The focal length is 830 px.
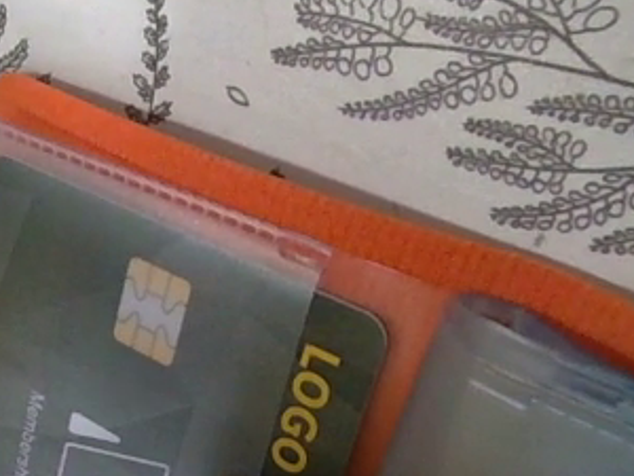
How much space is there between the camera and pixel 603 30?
7.7 centimetres

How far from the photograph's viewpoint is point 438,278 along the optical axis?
85 mm

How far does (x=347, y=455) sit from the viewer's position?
0.295ft

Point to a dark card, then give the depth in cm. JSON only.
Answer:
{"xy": [123, 339], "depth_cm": 9.9}

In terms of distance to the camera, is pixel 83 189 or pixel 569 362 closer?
pixel 569 362

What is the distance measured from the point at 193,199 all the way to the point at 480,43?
0.035 m

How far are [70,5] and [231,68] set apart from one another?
26 millimetres

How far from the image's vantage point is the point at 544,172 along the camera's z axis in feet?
0.268

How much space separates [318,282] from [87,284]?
3.1cm

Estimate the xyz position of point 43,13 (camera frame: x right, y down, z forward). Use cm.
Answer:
(-3.7, -3.0, 10.6)

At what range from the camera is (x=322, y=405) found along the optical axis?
9.0cm

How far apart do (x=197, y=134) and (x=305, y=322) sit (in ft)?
0.087

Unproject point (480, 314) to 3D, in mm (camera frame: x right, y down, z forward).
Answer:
(15, 7, 82)

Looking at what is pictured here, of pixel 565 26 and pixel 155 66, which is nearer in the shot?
pixel 565 26

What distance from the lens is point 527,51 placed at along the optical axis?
80mm

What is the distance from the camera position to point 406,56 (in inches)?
3.37

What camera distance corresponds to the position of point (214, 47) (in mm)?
95

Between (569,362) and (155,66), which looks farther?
(155,66)
